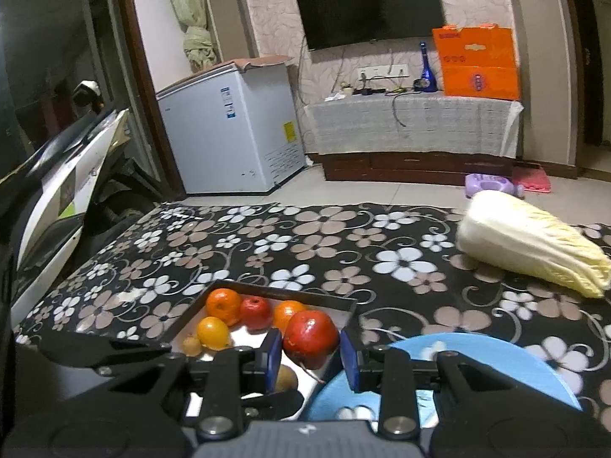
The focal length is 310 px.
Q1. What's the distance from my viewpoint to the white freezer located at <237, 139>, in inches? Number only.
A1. 71.5

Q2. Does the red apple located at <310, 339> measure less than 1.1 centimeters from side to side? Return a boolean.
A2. False

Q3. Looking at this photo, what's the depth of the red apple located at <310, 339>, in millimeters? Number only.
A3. 137

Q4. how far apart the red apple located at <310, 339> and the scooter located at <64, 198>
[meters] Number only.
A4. 1.209

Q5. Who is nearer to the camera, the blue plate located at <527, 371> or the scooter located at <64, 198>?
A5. blue plate

